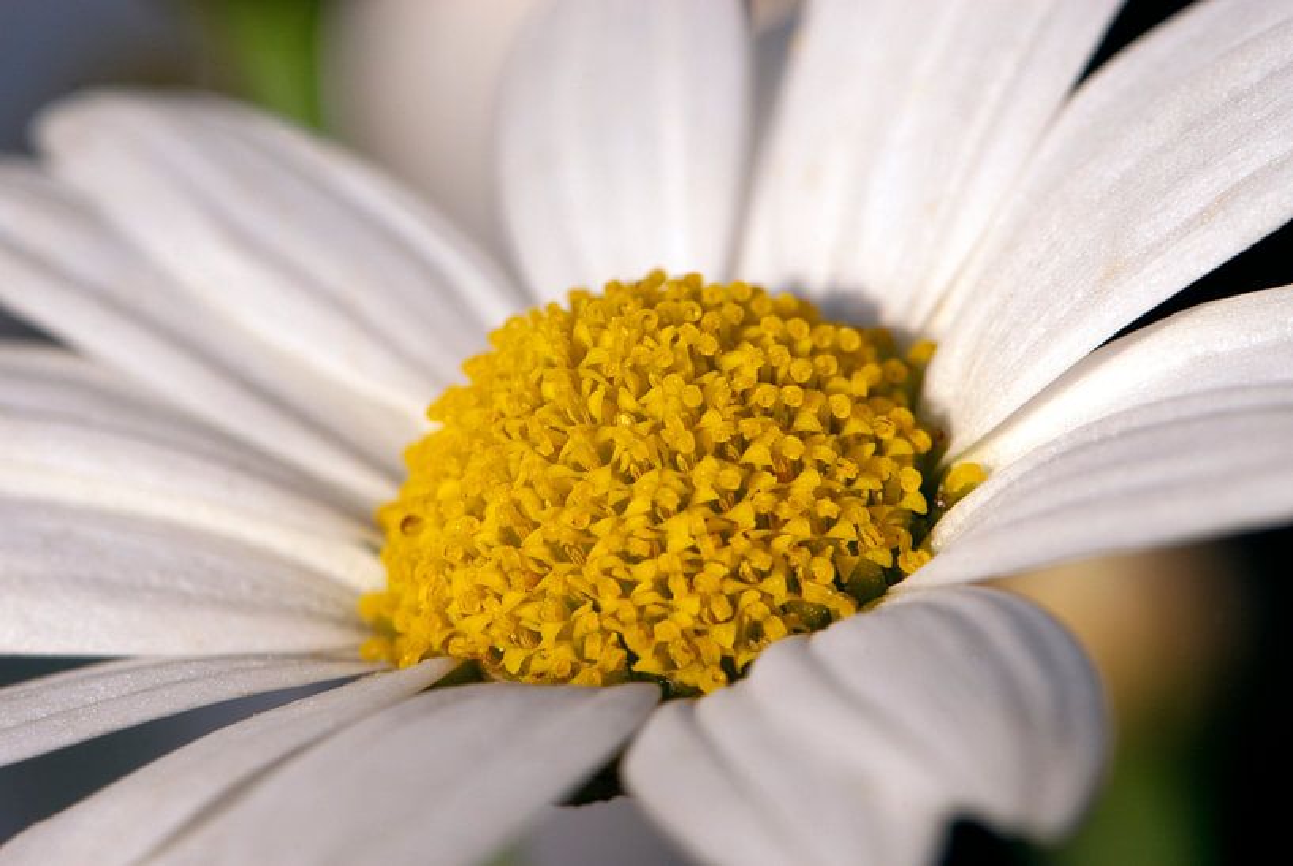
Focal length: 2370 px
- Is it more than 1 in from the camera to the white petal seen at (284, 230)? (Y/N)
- Y
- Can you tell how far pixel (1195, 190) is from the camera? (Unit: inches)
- Around 2.0 in.
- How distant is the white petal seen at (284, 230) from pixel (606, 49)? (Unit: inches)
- Approximately 0.4 in.
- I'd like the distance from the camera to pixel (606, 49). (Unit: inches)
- About 2.5 in from the camera.
